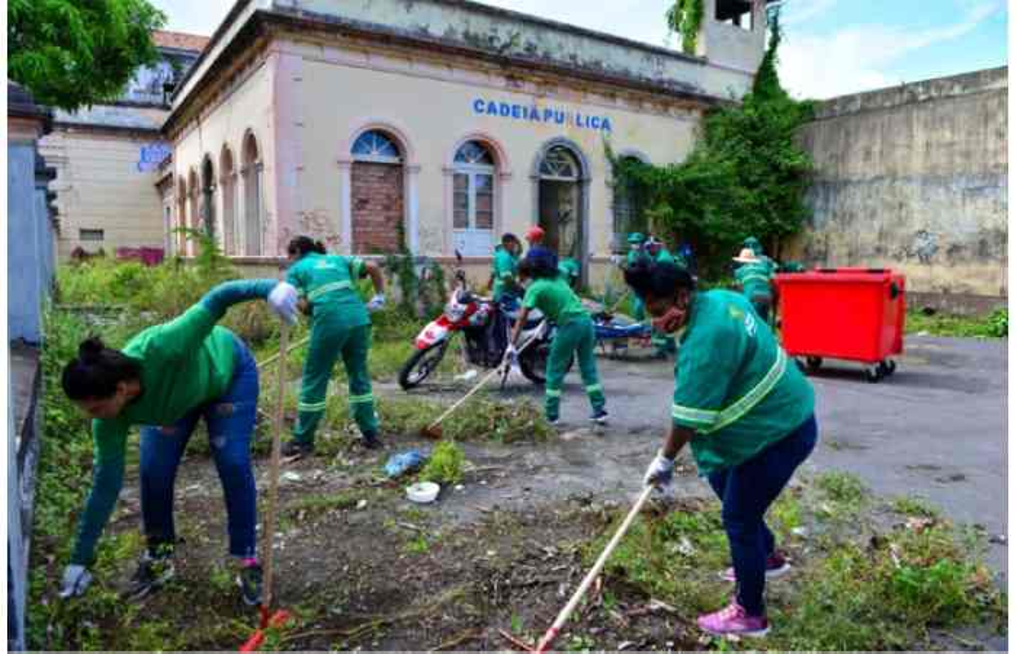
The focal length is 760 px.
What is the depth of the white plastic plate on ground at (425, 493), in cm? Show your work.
Edges: (405, 491), (440, 491)
Real size ≈ 20.6 cm
Size in the image = 440 − 405 = 35 px
Distance = focal length × real size / size in the image = 760 × 20.6 / 35 = 447.3 cm
